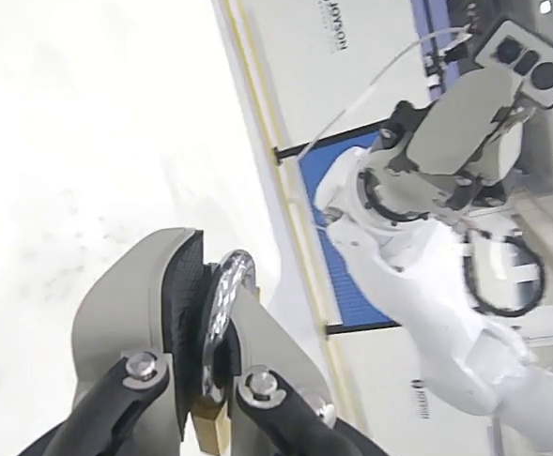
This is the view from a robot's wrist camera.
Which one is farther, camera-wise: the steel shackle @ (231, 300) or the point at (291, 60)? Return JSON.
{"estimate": "point at (291, 60)"}
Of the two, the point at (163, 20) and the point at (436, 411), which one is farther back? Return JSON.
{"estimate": "point at (436, 411)"}
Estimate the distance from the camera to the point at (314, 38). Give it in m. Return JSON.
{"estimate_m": 3.21}
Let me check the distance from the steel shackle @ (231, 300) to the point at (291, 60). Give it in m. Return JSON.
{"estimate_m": 3.39}
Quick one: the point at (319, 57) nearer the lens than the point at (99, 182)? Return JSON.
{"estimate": false}
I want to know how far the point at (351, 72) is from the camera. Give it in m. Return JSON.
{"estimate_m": 3.22}
